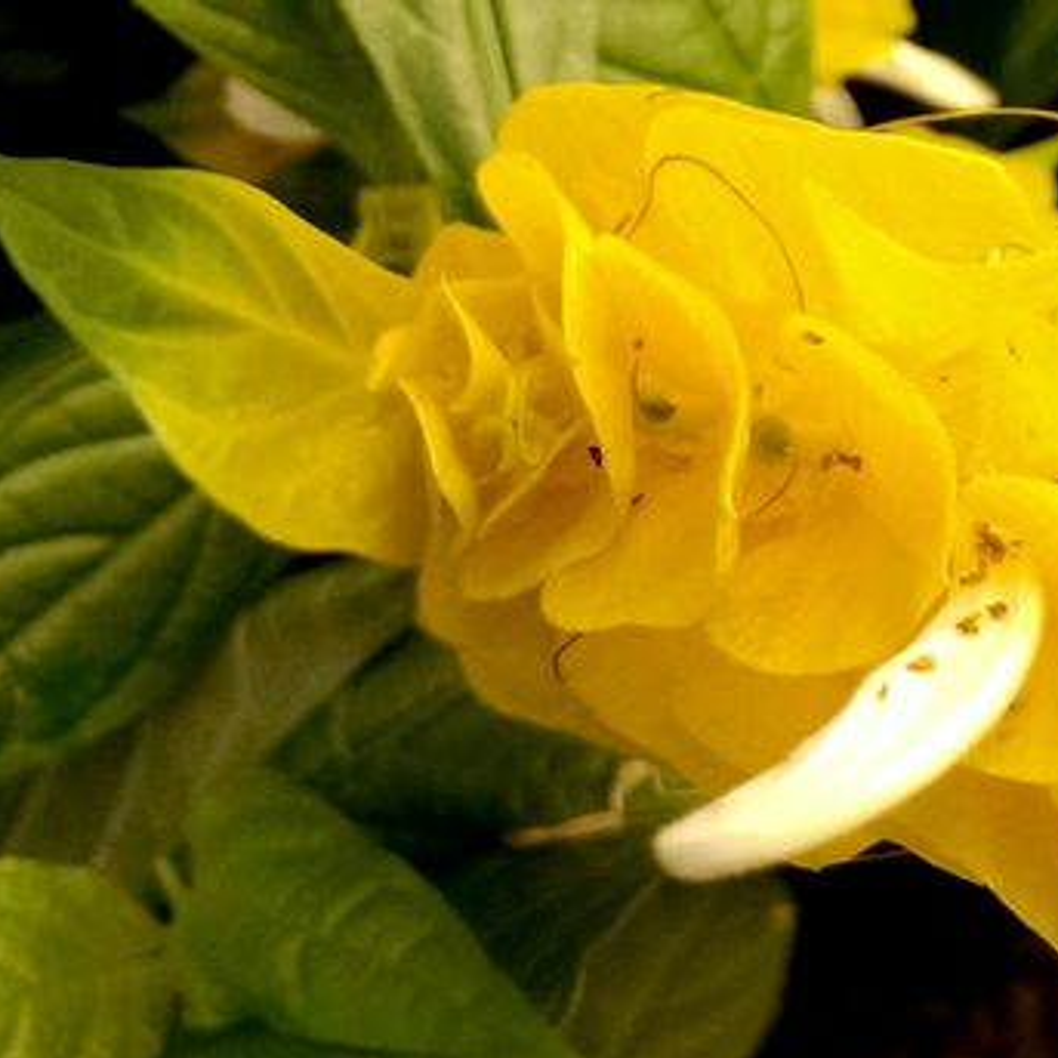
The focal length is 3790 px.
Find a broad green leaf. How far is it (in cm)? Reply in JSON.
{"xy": [189, 729], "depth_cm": 27.1}
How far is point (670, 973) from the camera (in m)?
0.300
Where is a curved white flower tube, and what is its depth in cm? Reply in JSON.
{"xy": [877, 735], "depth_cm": 19.3}
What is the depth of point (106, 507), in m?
0.248
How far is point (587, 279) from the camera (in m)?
0.208
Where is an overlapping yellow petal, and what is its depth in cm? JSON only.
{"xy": [664, 436], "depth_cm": 21.4}
